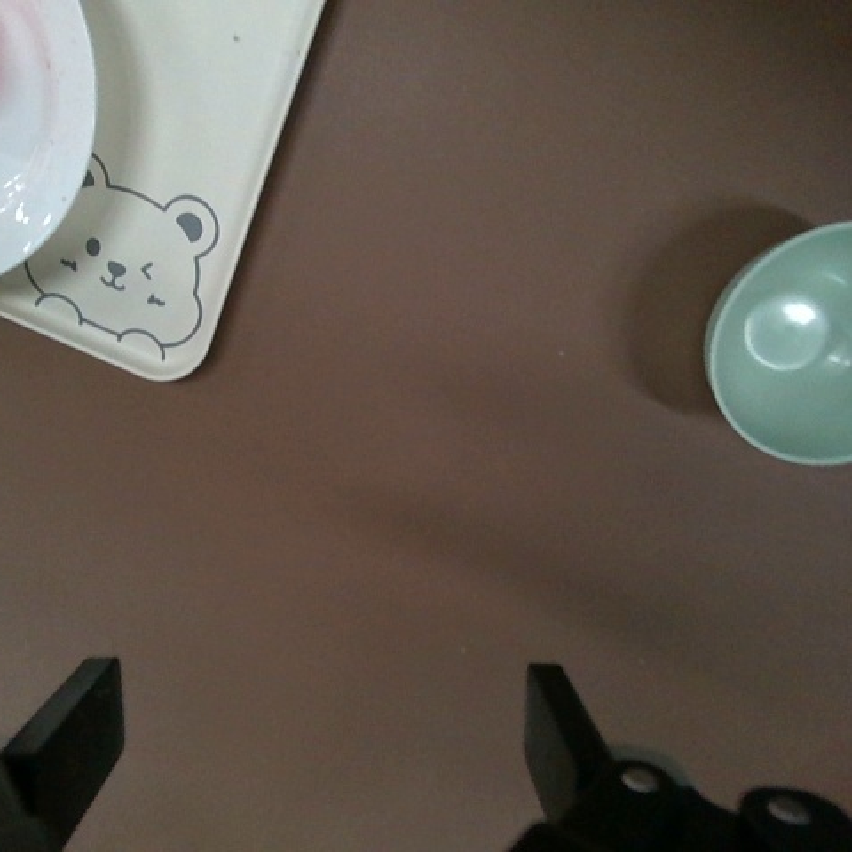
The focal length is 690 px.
Check whether the tray @ [199, 75] lies right of the TCP.
No.
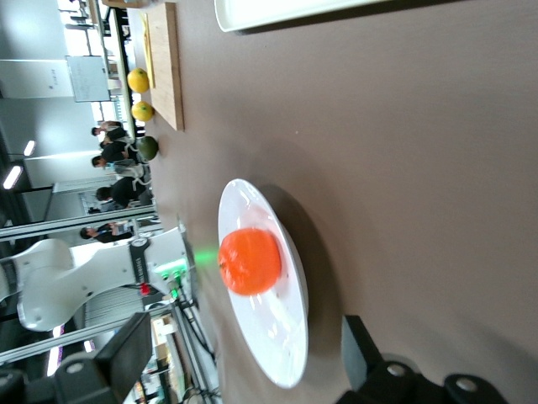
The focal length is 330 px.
Check whether the plate @ [271, 316] lies right of the TCP.
Yes.
